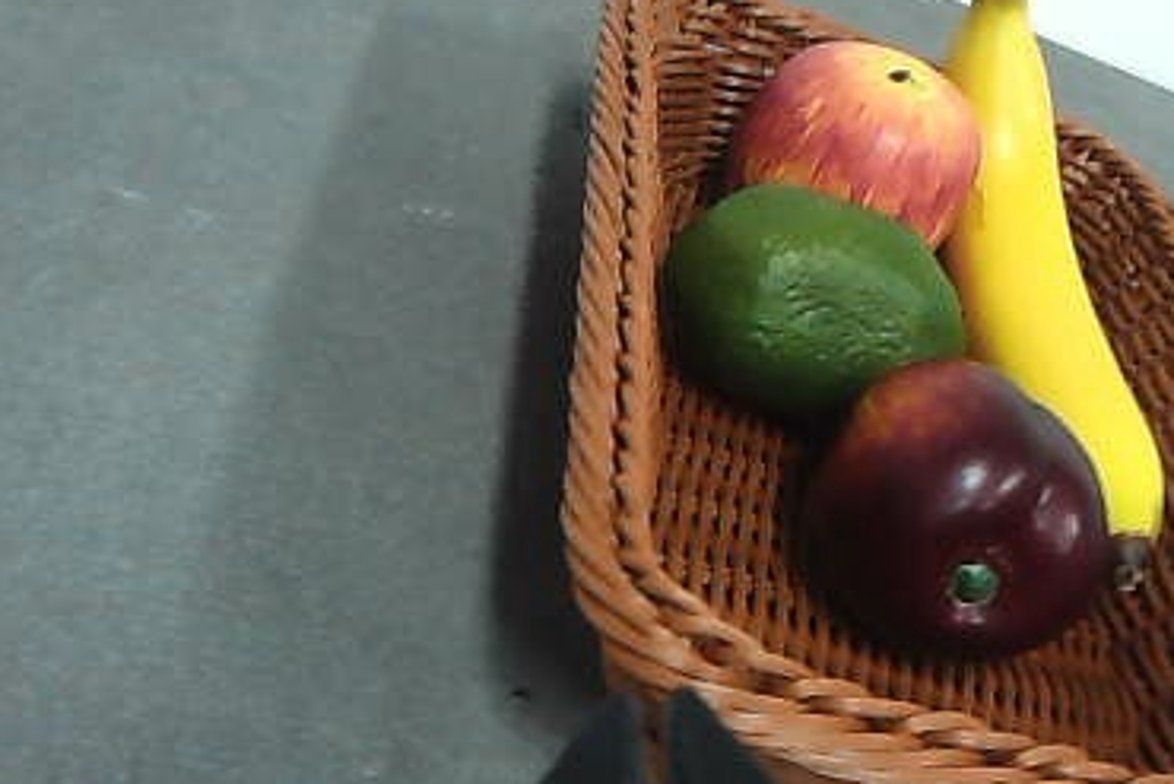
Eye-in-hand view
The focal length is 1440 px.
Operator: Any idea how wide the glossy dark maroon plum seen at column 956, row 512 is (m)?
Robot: About 0.063 metres.
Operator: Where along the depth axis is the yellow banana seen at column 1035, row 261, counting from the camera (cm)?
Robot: Approximately 41.1 centimetres.
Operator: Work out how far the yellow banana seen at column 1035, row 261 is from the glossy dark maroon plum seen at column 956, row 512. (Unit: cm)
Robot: It's about 14.0 centimetres.
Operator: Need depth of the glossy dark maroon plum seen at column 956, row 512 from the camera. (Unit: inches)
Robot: 11.6 inches.
